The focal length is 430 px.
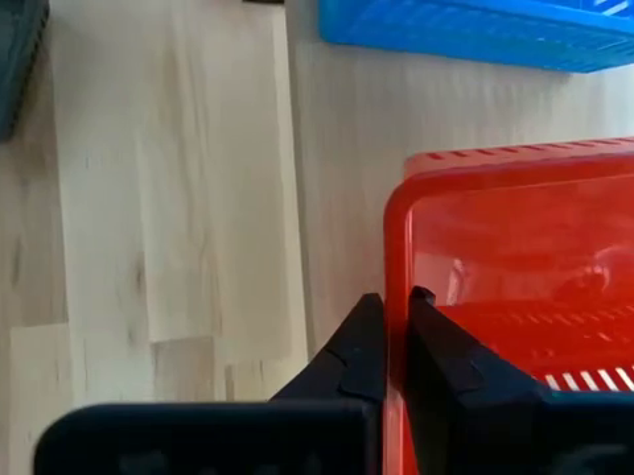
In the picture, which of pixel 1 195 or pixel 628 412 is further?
pixel 1 195

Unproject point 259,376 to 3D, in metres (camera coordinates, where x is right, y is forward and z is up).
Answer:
(-0.038, 0.293, -0.094)

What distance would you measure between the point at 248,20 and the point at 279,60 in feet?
0.106

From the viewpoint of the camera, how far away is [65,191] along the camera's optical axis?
0.266 meters

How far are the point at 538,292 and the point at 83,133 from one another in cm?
26.8

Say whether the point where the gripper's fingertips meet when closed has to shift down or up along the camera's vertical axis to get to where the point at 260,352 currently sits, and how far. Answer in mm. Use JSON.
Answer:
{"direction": "down", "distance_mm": 59}

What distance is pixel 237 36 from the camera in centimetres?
29.2

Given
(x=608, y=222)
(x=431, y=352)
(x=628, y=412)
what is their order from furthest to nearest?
1. (x=608, y=222)
2. (x=431, y=352)
3. (x=628, y=412)

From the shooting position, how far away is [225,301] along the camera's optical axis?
28.8cm

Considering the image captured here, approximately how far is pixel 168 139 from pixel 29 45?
8.3 cm

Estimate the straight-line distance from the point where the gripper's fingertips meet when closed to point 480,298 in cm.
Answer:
8.8

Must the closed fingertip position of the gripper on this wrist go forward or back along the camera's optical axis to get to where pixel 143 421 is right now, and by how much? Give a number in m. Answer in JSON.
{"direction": "back", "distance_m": 0.073}

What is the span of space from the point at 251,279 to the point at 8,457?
17.0 cm

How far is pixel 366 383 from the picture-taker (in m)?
0.062

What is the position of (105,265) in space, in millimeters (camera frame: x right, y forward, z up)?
(-129, 270, -17)

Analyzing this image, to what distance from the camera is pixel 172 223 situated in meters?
0.280

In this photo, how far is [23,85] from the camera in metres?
0.252

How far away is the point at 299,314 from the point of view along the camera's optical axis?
300mm

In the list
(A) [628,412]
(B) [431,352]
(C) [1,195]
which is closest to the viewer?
(A) [628,412]

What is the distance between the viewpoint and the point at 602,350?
173mm

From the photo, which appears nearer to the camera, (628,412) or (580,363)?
(628,412)

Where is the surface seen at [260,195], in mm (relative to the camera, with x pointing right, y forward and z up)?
(-38, 295, 28)

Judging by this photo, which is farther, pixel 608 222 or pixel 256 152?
pixel 256 152

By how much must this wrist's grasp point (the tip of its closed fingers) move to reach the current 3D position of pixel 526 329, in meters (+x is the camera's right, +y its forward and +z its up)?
(0.070, 0.066, -0.020)

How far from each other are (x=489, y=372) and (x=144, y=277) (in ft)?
0.823

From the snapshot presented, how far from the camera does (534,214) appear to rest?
17.1 cm

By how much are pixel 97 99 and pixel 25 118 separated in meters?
0.040
